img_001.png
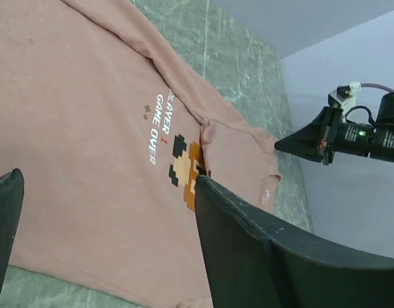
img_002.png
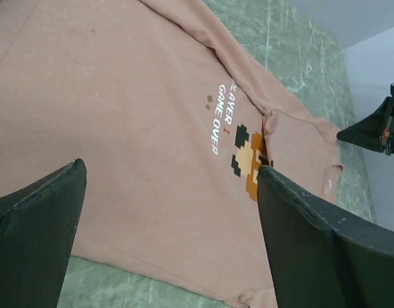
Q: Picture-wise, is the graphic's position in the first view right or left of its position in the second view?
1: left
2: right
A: 1
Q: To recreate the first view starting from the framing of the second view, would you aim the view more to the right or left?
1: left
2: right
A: 2
